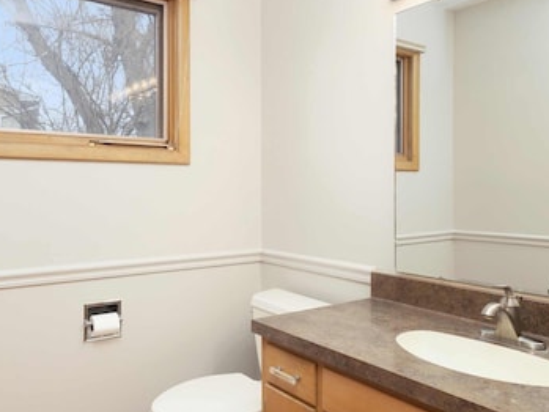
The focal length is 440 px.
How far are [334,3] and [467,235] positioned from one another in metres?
1.10

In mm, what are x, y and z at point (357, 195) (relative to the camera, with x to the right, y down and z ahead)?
(330, -44, 1900)

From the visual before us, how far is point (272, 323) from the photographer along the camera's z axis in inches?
54.4

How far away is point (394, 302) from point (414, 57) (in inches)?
35.9

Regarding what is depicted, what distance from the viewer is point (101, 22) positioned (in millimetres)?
1840

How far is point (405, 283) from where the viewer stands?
66.9 inches

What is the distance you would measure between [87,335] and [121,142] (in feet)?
2.76

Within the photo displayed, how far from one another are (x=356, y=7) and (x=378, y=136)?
0.55 metres

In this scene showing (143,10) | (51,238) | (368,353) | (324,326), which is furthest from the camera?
(143,10)

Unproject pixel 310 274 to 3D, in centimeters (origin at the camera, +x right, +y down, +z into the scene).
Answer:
(15, 32, 208)

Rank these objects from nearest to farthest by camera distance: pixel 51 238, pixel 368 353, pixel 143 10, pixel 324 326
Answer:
pixel 368 353, pixel 324 326, pixel 51 238, pixel 143 10

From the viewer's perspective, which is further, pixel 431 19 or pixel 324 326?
pixel 431 19

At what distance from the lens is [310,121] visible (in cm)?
206

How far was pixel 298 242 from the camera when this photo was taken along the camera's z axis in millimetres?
2144

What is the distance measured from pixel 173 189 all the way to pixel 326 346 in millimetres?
1078

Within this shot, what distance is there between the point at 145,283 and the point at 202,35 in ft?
3.94

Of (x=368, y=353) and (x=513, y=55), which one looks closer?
(x=368, y=353)

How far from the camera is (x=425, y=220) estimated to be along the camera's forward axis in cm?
171

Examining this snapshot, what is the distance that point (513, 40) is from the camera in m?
1.48

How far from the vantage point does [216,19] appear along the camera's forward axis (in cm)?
211

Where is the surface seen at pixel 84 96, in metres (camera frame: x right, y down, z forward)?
(-0.84, -0.48, 1.80)

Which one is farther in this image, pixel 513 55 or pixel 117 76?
pixel 117 76

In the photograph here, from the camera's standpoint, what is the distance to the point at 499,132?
1524 millimetres
